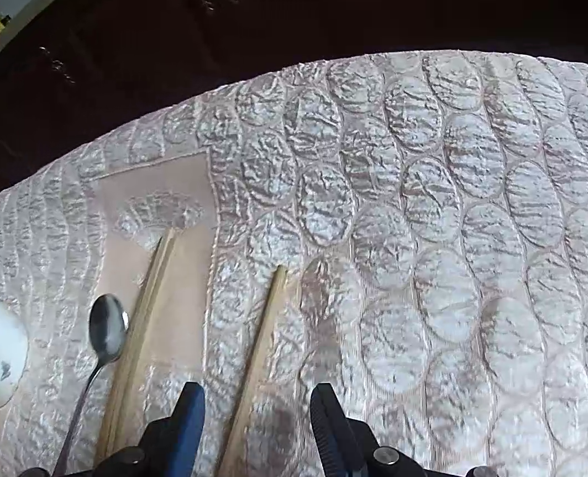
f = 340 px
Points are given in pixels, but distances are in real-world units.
the spot at [185, 79] ↔ the spot at [488, 454] distance: 84.7 cm
depth of the spot at [192, 319]: 17.0 cm
the spot at [185, 79] depth value: 72.2 cm
distance the spot at [372, 415] to the spot at [192, 319]: 10.4 cm
range delta the spot at [15, 420] minus the spot at [488, 454]: 6.7 cm
